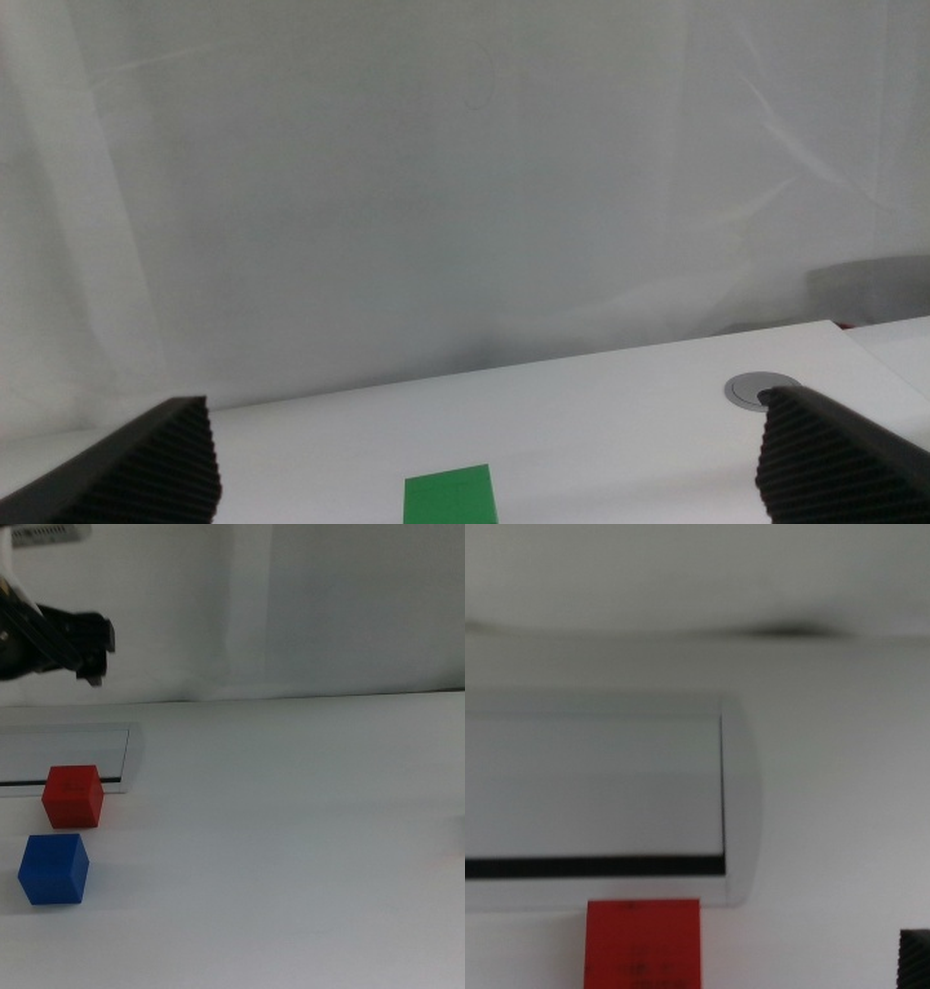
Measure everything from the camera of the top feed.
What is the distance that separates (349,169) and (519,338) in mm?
225

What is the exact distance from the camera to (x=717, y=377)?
0.544m

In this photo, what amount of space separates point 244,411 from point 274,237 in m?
0.167

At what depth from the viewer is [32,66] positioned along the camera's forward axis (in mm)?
508

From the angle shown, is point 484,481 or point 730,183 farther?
point 730,183

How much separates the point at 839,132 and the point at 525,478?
1.395 ft

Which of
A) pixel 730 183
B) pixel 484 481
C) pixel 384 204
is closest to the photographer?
pixel 484 481

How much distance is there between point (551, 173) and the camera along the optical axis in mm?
578

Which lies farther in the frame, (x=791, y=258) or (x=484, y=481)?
(x=791, y=258)

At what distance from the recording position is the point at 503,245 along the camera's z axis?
59.6cm

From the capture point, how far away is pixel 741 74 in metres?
0.575

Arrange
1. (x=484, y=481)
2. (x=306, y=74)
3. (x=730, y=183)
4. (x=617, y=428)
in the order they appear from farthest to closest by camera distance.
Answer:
1. (x=730, y=183)
2. (x=306, y=74)
3. (x=617, y=428)
4. (x=484, y=481)

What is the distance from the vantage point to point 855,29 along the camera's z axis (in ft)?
1.892

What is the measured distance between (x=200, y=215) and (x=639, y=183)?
381 millimetres

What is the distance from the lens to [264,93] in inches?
20.84

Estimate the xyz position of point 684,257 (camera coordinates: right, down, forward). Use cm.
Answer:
(20.6, -0.4, 62.6)

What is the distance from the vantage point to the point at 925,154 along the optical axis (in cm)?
62.5

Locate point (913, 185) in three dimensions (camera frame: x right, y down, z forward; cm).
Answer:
(42.4, -7.2, 63.4)

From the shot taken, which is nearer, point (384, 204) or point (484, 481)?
point (484, 481)

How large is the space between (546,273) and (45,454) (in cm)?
49.2

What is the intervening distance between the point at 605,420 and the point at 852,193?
0.339m

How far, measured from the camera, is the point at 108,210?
551mm

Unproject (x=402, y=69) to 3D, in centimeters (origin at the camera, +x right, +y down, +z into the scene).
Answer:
(-5.0, -15.4, 53.4)
